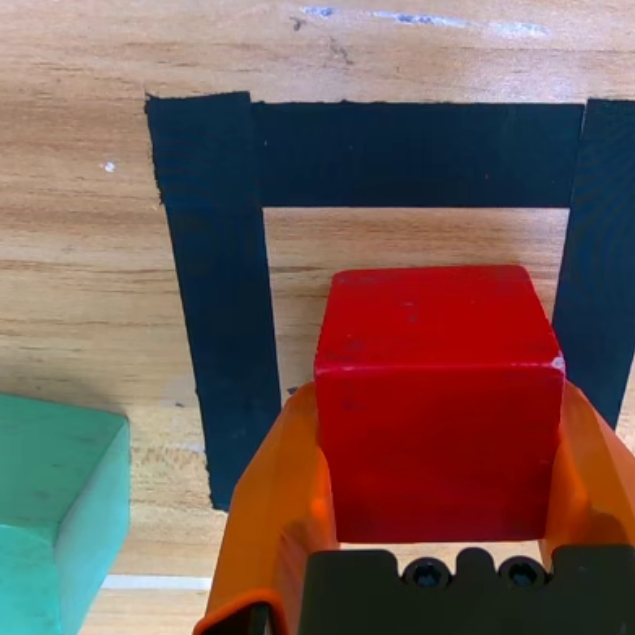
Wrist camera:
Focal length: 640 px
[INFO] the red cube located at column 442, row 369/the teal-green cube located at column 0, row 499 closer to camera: red cube
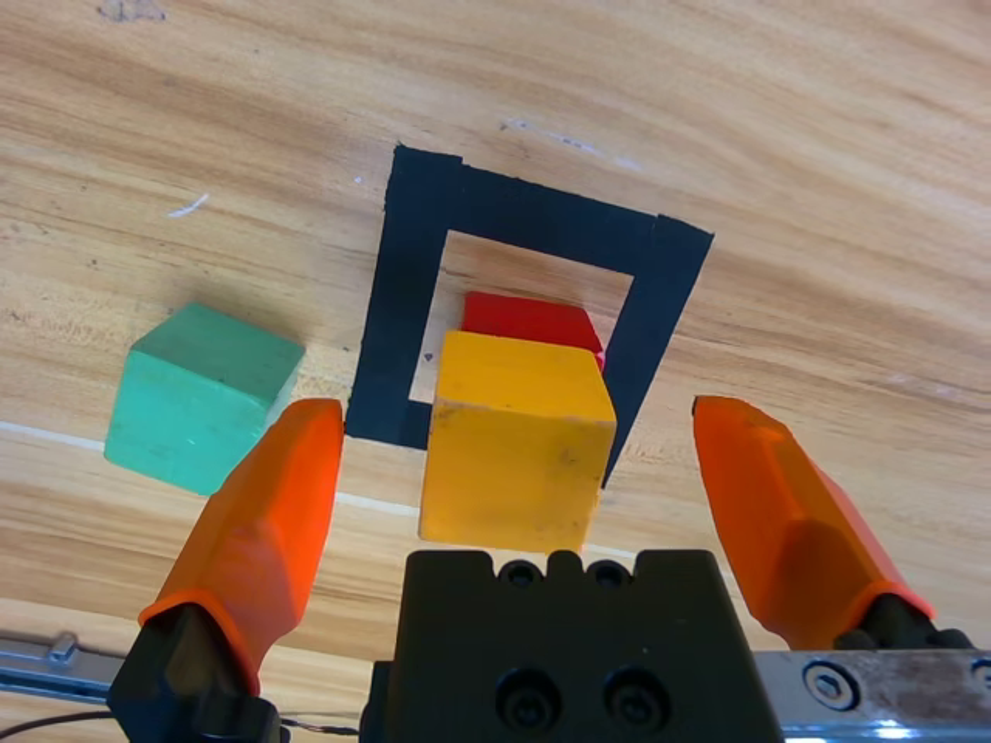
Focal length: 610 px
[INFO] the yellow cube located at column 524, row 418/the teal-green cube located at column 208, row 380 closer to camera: yellow cube
